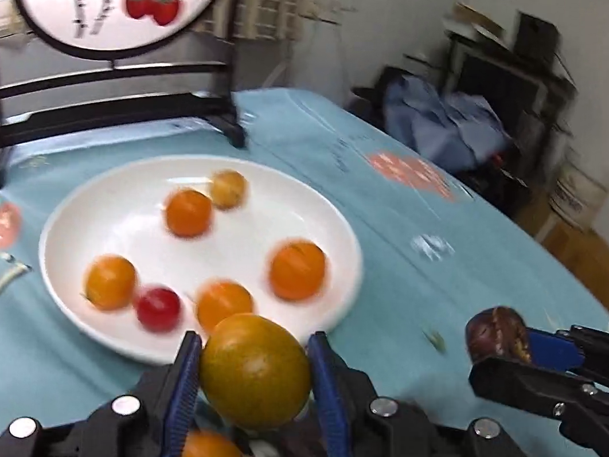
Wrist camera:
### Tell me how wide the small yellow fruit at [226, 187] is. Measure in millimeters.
Approximately 36 millimeters.

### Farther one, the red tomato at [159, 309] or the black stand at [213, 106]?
The black stand.

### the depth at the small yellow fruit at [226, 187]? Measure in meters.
Approximately 0.333 meters.

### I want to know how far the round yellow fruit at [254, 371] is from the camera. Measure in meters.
Approximately 0.109 meters.

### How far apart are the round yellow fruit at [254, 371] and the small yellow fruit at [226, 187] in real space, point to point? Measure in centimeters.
Approximately 24.6 centimeters.

